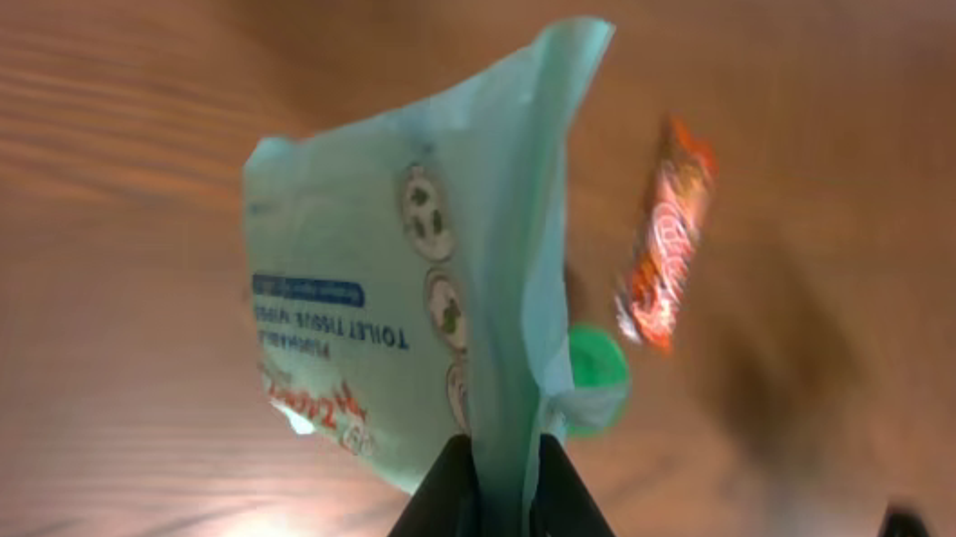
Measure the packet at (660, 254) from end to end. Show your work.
Physical span ≈ 18.1 cm
Edges: (638, 340), (692, 137)
Span in pixels = √((692 - 638)² + (340 - 137)²) = 210 px
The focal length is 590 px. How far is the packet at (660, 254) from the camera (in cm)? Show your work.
Distance = focal length × physical span / span in pixels = 590 × 18.1 / 210 = 50.9 cm
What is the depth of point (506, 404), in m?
0.083
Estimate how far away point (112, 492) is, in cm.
33.7
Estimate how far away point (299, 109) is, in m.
0.389
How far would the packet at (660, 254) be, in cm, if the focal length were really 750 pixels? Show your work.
Distance = focal length × physical span / span in pixels = 750 × 18.1 / 210 = 64.6 cm
